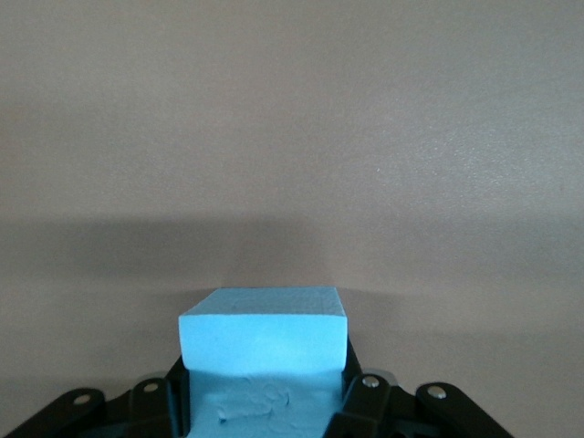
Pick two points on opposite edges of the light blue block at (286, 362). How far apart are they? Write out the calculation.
Real size ≈ 5.7 cm
Opposite edges: (185, 365), (345, 361)
Apparent size = √((345 − 185)² + (365 − 361)²) = 160 px
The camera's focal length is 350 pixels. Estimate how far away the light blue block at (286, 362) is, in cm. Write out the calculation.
Distance = focal length × real size ÷ apparent size = 350 × 5.7 ÷ 160 = 12.5 cm
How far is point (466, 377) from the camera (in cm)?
17.6
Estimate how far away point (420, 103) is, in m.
0.171
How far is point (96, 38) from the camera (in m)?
0.178
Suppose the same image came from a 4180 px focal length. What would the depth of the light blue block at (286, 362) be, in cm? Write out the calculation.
Distance = focal length × real size ÷ apparent size = 4180 × 5.7 ÷ 160 = 148.9 cm
